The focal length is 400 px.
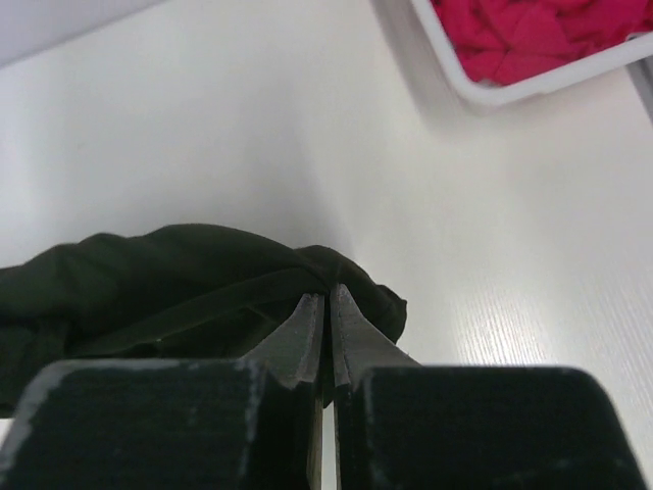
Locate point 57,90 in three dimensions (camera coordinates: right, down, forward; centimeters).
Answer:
(-38.7, -21.7, 57.9)

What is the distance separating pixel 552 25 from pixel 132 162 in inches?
20.04

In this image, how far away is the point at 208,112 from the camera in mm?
516

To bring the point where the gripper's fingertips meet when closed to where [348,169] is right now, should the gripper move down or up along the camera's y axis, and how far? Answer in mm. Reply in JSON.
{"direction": "up", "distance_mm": 99}

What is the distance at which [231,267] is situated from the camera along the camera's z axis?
0.267 m

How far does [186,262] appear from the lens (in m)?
0.277

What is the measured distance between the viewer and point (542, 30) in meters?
0.404

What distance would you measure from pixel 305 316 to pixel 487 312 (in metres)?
0.332

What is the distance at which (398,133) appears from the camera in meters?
0.454

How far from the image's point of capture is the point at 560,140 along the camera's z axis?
1.353 feet

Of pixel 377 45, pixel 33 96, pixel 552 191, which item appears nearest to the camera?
pixel 552 191

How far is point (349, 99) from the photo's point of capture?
476mm

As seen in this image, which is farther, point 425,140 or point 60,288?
point 425,140

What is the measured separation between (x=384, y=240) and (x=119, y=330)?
26.2 cm

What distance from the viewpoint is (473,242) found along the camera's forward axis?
0.410 m

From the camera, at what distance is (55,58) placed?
590 millimetres

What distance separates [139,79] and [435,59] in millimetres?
391

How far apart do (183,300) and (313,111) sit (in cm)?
29.6

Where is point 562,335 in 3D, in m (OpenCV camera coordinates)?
(0.221, 0.088, 0.375)

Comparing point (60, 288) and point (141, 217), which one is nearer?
point (60, 288)

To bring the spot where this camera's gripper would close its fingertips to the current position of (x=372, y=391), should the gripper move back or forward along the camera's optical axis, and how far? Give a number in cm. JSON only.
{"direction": "back", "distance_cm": 11.3}

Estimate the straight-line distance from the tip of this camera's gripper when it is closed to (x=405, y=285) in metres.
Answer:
0.281

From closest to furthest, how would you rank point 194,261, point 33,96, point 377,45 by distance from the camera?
point 194,261 < point 377,45 < point 33,96

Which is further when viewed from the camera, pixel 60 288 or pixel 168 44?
pixel 168 44

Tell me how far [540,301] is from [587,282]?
0.047m

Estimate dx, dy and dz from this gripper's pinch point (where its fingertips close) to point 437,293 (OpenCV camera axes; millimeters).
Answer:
(112, 35, 259)

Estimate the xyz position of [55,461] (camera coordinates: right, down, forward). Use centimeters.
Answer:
(-2.1, 1.7, 3.1)
